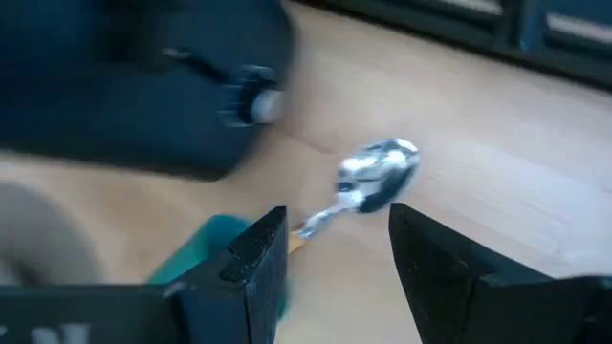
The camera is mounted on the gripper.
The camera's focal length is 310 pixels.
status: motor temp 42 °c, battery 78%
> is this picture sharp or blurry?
pretty blurry
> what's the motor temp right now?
42 °c
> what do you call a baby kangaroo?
a joey
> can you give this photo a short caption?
open gripper above a spoon on a table
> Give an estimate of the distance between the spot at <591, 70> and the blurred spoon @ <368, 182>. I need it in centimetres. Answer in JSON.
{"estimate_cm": 14.3}
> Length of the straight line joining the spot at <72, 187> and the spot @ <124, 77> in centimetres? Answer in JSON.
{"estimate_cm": 25.9}
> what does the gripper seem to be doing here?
it looks like it's reaching toward a spoon, maybe to pick it up.
